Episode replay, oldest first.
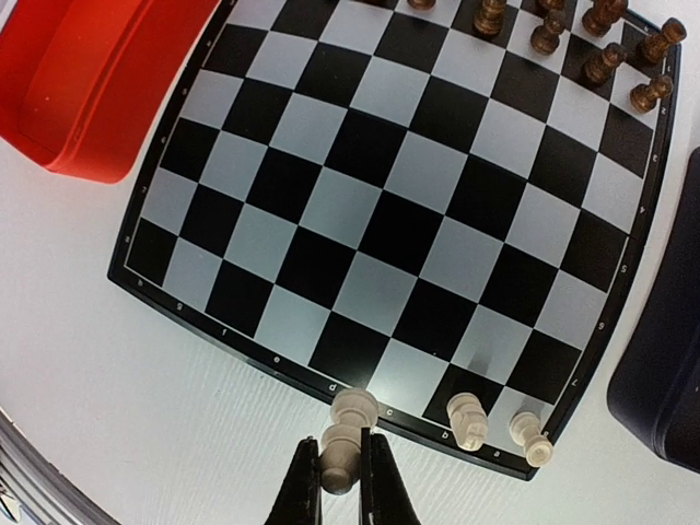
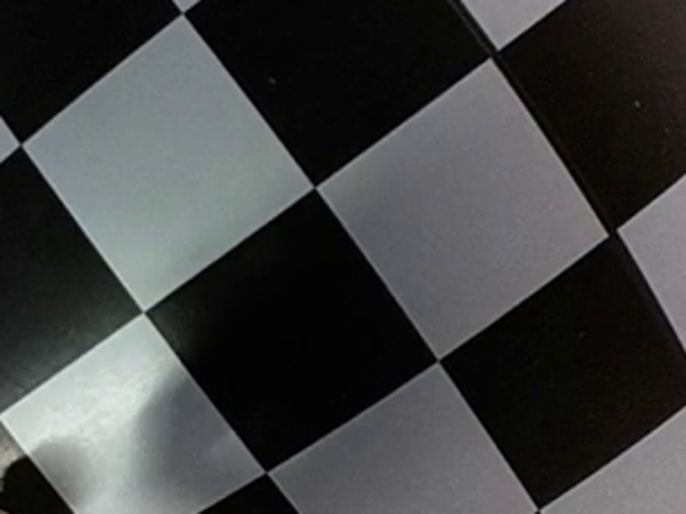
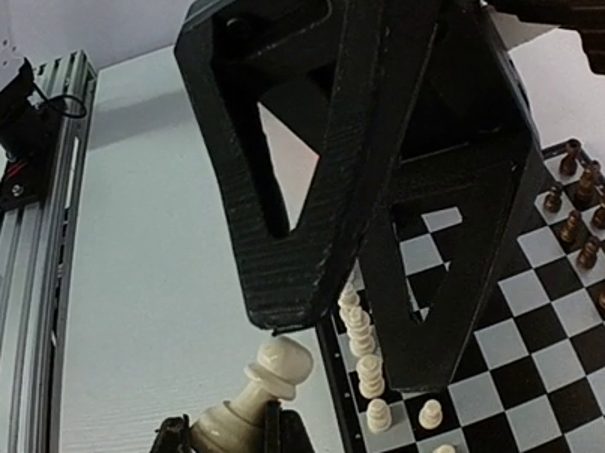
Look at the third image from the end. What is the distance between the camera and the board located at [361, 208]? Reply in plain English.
The board located at [361, 208] has a depth from the camera of 7.0 in.
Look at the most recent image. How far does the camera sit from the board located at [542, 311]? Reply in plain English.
From the lens, the board located at [542, 311] is about 14.0 in away.
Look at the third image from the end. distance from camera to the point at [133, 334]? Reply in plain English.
The point at [133, 334] is at a depth of 8.7 in.
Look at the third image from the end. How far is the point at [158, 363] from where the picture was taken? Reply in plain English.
Looking through the camera, the point at [158, 363] is about 8.6 in away.
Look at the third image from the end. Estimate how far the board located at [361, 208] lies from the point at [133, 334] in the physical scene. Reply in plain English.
The point at [133, 334] and the board located at [361, 208] are 6.7 in apart.
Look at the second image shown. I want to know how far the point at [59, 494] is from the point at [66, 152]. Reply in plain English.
As the crow flies, the point at [59, 494] to the point at [66, 152] is 2.2 in.
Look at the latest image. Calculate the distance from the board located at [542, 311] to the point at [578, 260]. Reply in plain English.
The board located at [542, 311] and the point at [578, 260] are 2.2 in apart.
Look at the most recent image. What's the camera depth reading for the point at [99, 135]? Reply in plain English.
The depth at the point at [99, 135] is 24.0 in.
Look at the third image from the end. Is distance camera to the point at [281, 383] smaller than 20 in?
Yep.
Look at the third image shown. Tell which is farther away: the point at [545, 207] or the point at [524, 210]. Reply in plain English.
Checking the point at [545, 207] against the point at [524, 210], the farther from the camera turns out to be the point at [545, 207].
